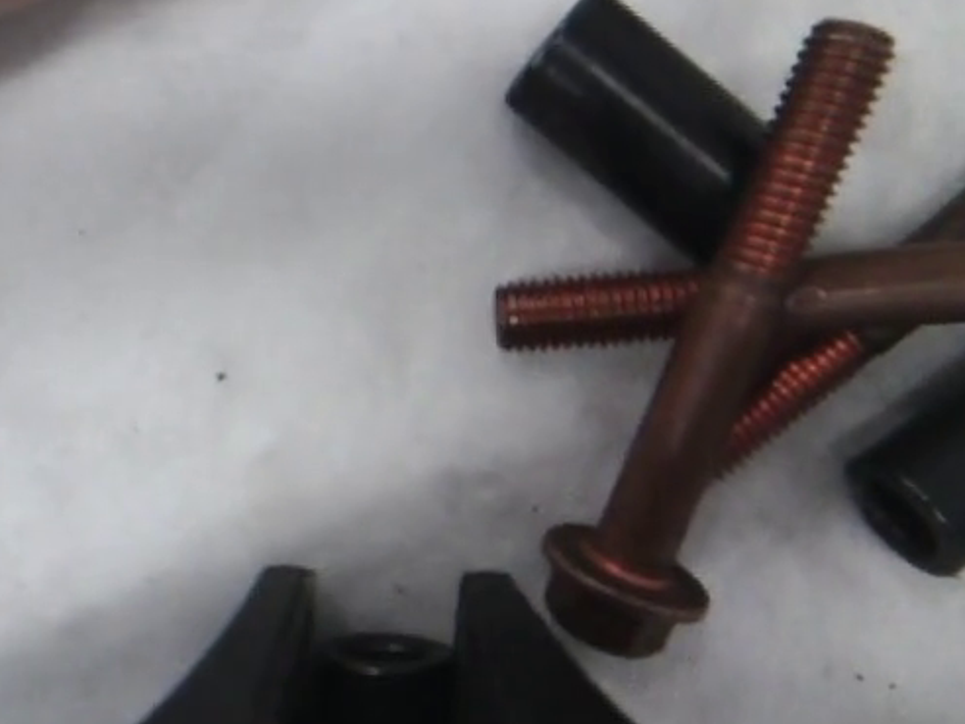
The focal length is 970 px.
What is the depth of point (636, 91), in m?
0.109
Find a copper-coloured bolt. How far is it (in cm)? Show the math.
Position in the image: (620, 591)
Edge pixels: (601, 648), (794, 69)
Span in the image = √((794 − 601)² + (648 − 69)²) = 610 px
Actual span ≈ 6.7 cm
Depth = focal length × actual span ÷ span in the image = 970 × 6.7 ÷ 610 = 10.7 cm
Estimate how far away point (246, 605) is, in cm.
10.3
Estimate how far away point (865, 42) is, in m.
0.099
